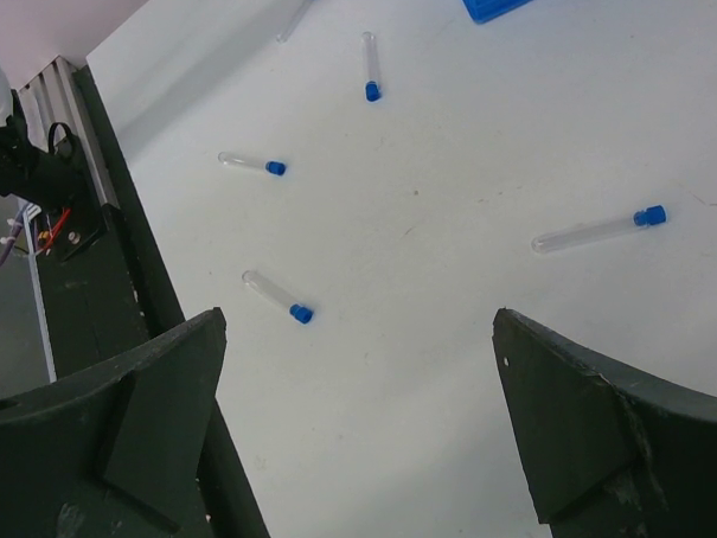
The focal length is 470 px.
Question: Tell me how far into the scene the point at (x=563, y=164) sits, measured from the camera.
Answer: 0.360 meters

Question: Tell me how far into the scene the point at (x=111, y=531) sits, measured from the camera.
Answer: 0.084 meters

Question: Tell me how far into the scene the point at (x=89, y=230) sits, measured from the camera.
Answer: 0.543 meters

